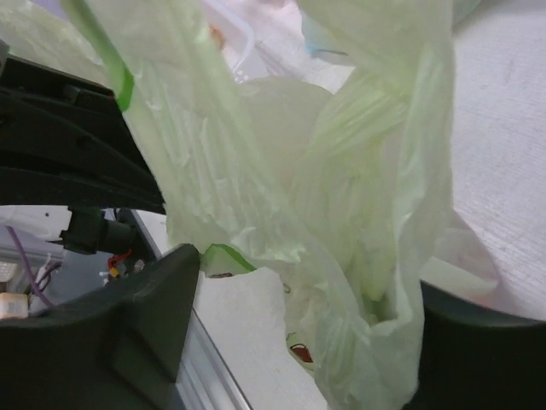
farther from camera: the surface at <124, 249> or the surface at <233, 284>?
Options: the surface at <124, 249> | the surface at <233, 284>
the surface at <124, 249>
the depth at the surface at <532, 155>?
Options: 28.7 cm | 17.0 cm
28.7 cm
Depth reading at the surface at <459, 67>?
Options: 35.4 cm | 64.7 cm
35.4 cm
